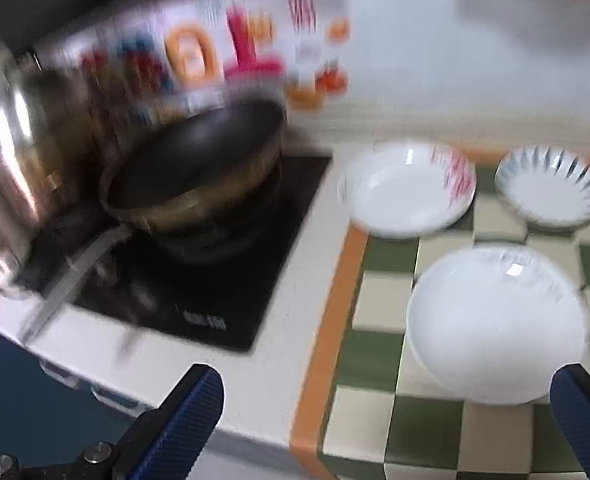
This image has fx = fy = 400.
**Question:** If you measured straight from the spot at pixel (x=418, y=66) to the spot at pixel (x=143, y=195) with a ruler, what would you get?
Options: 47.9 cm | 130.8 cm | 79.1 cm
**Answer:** 47.9 cm

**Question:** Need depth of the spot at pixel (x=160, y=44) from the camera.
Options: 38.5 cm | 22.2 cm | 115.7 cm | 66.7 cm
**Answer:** 66.7 cm

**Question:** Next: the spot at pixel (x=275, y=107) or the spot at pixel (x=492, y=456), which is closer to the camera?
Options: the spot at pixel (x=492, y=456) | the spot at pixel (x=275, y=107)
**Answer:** the spot at pixel (x=492, y=456)

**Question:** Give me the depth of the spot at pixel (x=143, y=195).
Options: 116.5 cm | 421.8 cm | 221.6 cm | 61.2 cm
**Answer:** 61.2 cm

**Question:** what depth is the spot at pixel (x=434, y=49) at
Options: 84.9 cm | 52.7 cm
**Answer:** 52.7 cm

